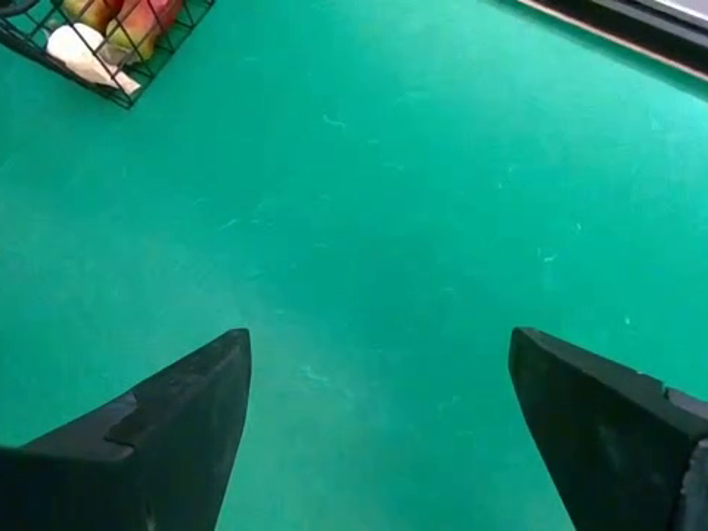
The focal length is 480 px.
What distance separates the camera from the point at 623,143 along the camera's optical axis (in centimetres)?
31.1

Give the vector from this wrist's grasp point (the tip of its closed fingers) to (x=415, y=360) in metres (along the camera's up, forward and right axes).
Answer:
(-0.038, 0.177, 0.028)

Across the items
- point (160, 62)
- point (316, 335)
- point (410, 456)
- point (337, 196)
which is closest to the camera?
point (410, 456)

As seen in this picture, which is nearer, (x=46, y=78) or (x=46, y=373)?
(x=46, y=373)

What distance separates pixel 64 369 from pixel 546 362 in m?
0.33

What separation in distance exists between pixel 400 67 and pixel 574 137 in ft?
0.44

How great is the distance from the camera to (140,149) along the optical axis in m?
0.37

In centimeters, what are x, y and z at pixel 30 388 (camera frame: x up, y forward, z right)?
(-8.4, 32.0, -22.2)

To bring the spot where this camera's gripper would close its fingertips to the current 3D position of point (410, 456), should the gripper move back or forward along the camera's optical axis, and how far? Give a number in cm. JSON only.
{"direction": "forward", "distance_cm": 16.0}

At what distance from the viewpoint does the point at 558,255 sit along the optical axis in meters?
0.29

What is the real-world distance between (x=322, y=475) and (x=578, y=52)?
330 mm

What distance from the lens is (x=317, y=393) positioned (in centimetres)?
28.9

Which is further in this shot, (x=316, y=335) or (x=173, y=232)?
(x=173, y=232)

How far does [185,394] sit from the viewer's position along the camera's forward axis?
7.1 cm

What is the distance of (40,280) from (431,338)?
0.29 metres

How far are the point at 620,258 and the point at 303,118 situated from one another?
0.769 ft

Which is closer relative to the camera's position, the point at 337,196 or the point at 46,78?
the point at 337,196

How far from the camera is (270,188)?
1.124 ft

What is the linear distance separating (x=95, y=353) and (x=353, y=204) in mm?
204

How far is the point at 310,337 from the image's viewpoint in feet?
0.99

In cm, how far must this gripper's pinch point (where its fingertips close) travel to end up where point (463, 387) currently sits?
18.4

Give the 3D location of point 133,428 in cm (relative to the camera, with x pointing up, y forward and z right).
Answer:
(-2.1, 6.2, -2.9)

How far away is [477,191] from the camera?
31.7 cm

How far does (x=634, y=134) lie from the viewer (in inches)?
12.28

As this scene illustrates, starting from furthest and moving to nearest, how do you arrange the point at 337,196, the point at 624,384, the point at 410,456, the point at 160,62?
the point at 160,62
the point at 337,196
the point at 410,456
the point at 624,384

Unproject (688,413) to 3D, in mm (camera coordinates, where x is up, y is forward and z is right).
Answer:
(-21, 68, 47)

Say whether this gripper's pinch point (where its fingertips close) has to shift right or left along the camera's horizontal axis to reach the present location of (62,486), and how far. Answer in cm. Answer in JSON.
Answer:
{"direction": "left", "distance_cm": 3.6}
